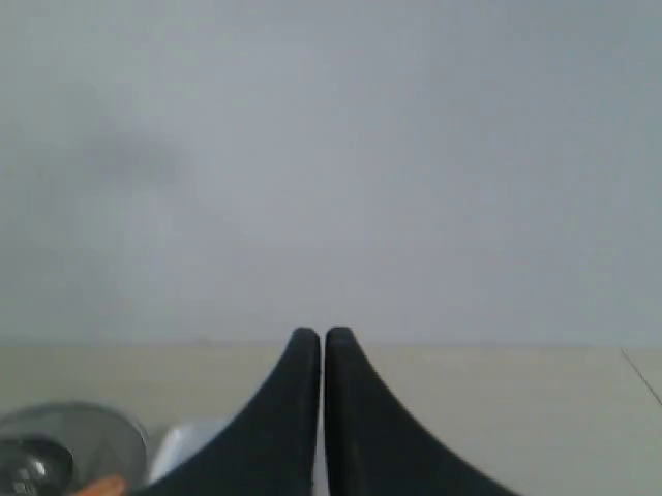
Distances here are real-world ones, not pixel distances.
Distance, the spot at 494,314 to the spot at 176,63?
Answer:
around 503 millimeters
Depth reading at the spot at 555,244?
Answer:
around 627 millimeters
Depth reading at the spot at 494,314?
Answer:
around 686 millimeters
does the spot at 555,94 sit closer to the lens than the spot at 375,271 does
Yes or no?
Answer:
yes
What's the range from the camera to the spot at 176,63?
Answer:
around 551 millimeters
Report the depth value at the spot at 568,155.
Answer:
around 573 millimeters
